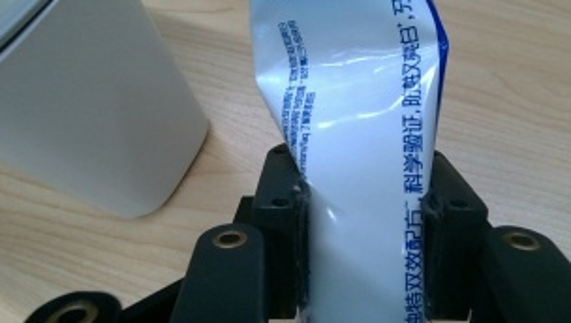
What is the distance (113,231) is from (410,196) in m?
0.172

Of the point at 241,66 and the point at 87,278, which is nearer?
the point at 87,278

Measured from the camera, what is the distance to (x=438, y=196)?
0.075 meters

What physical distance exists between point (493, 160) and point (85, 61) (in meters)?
0.172

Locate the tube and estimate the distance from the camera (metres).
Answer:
[363, 181], 0.075 metres

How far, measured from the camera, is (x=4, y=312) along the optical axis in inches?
7.86

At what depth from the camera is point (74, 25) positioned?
12.0 centimetres

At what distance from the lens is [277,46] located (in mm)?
79

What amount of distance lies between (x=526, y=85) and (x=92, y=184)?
0.681 feet

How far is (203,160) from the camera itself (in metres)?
0.215

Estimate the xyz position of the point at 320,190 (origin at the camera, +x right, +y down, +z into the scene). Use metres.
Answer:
(0.007, 0.006, 0.078)

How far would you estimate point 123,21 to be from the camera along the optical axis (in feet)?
0.455

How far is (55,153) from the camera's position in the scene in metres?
0.140

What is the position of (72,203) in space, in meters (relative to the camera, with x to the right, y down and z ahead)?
(-0.108, 0.022, 0.218)

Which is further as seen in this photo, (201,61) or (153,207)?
(201,61)

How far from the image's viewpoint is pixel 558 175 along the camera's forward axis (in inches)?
7.03

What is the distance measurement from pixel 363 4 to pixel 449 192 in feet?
0.127

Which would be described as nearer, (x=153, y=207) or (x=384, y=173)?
(x=384, y=173)

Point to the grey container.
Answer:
(53, 85)
